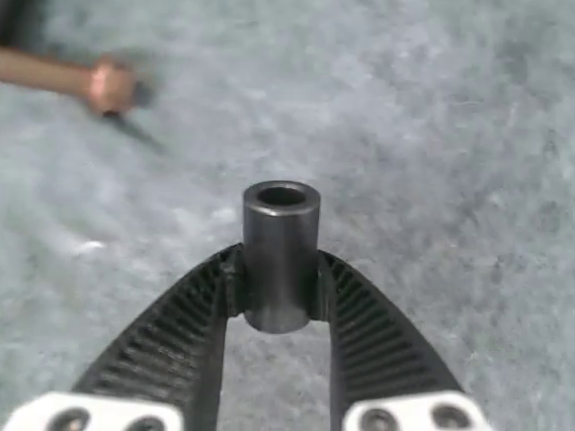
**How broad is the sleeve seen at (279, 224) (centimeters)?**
1.8

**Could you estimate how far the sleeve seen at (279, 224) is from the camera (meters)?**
0.109

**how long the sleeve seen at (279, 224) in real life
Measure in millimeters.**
40

